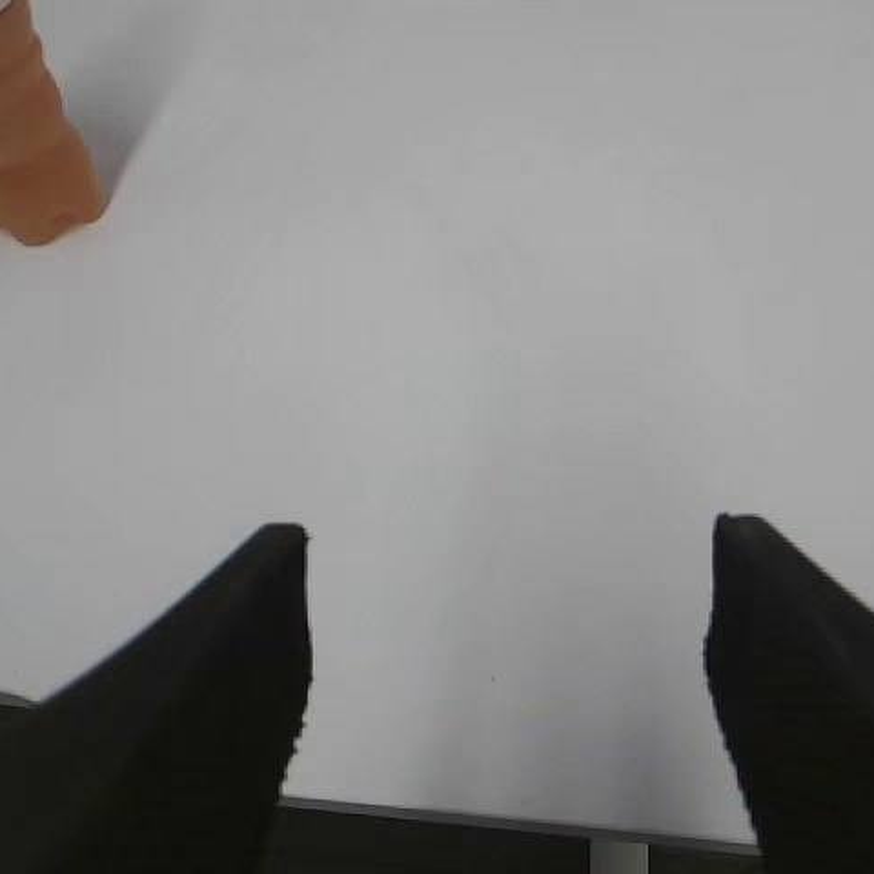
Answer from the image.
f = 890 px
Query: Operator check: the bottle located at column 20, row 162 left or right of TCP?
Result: left
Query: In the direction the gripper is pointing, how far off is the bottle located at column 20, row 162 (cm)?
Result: 32.6
